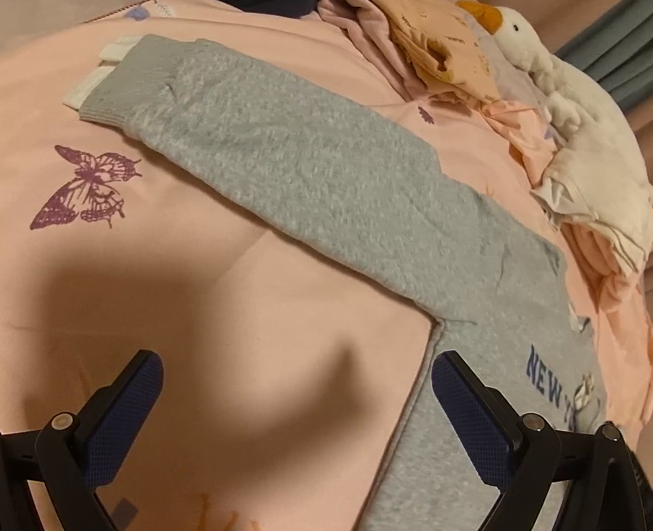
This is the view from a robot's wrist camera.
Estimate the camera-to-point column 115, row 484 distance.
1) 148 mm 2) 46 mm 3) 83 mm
3)
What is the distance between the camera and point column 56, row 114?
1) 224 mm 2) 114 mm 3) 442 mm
2)
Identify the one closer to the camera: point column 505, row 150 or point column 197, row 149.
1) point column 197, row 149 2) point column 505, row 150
1)
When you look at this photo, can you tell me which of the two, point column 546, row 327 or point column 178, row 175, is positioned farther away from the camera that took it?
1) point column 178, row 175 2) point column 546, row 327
2)
